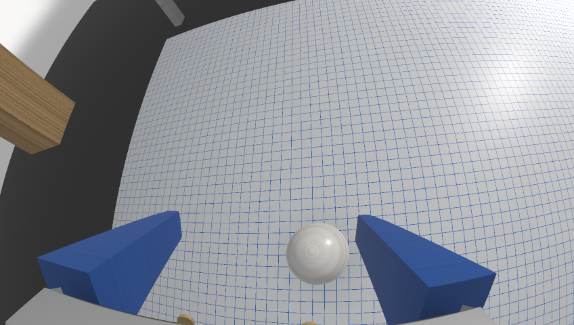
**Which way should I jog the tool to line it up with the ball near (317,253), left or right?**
right

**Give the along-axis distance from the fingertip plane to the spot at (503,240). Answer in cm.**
4.1

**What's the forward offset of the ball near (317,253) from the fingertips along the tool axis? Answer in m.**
0.043

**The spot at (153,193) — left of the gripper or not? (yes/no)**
Yes.

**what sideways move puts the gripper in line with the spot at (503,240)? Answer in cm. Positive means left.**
-23.2

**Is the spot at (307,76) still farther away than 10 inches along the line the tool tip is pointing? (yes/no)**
No.

